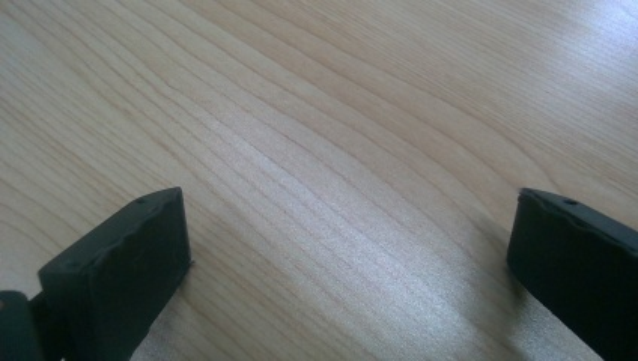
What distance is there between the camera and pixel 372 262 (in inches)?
3.85

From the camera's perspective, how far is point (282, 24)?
0.142 meters

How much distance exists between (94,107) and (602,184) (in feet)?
0.600

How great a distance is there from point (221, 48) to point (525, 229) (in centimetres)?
12.6

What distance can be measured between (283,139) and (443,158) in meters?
0.056

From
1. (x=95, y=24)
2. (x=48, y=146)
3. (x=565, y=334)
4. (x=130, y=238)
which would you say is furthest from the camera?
(x=95, y=24)

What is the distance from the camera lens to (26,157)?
4.52 inches

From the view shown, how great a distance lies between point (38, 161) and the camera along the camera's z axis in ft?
0.374

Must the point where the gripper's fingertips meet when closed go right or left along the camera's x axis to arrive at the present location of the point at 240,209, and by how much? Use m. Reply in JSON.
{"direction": "left", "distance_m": 0.034}

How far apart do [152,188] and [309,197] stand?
0.053 metres

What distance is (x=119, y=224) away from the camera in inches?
2.51

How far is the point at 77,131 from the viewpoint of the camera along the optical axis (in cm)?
11.9

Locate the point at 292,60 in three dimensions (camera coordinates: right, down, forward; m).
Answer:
(-0.010, -0.048, 0.133)

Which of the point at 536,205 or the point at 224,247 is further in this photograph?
the point at 224,247

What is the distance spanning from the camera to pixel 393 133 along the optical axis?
0.117 meters

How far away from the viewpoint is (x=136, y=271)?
0.208 ft

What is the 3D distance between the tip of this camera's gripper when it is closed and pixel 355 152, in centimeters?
1.7

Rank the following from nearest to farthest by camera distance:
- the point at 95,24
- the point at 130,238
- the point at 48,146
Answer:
1. the point at 130,238
2. the point at 48,146
3. the point at 95,24

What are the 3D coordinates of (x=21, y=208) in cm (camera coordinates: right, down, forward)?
(-9.7, 0.9, 10.7)

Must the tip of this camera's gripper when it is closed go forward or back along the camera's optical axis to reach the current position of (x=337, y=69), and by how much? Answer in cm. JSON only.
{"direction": "forward", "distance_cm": 1.8}

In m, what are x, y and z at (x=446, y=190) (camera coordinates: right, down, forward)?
(0.042, 0.003, 0.108)

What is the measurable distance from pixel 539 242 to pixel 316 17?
0.401 ft

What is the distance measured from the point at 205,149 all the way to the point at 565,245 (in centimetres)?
10.5

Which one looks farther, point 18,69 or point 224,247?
point 18,69

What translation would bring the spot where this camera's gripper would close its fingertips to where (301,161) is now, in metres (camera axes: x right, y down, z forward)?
(-0.015, -0.013, 0.000)

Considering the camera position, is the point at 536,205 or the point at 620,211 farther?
the point at 620,211

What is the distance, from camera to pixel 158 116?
4.77 inches
